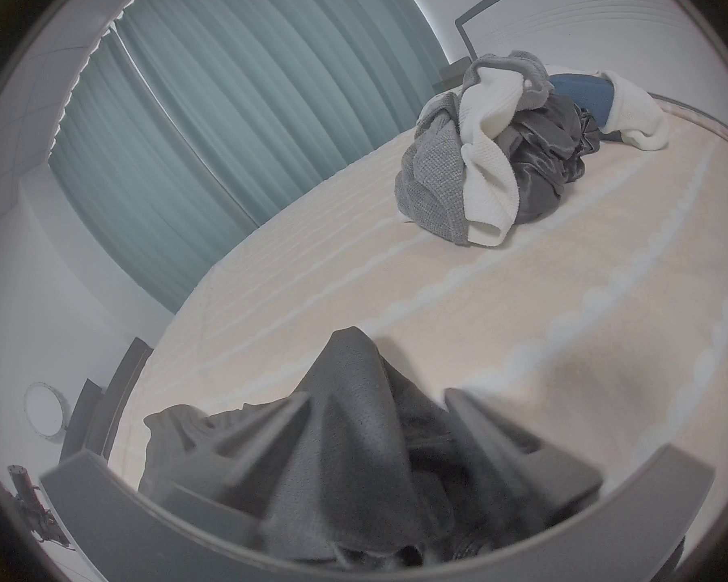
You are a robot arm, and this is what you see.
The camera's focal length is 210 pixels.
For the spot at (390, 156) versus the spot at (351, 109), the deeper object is the spot at (351, 109).
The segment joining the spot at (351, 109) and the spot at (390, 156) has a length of 840 millimetres.
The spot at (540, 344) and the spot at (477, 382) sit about 41 millimetres from each other.
